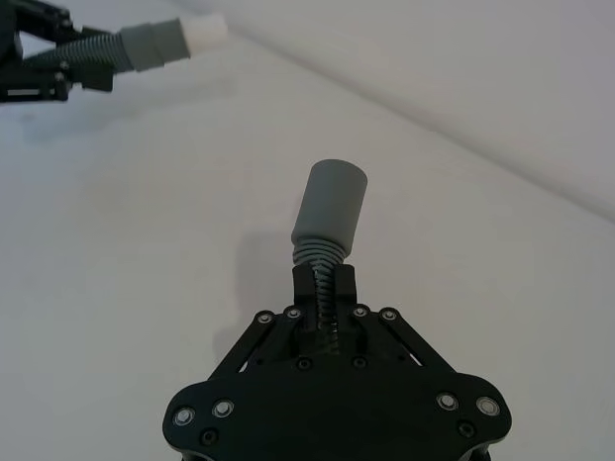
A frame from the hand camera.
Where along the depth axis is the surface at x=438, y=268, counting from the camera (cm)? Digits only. 26.3
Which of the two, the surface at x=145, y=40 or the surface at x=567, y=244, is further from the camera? surface at x=567, y=244
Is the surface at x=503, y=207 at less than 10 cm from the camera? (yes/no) No
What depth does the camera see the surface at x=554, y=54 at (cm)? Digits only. 27.8
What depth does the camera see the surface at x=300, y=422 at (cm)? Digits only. 9.9
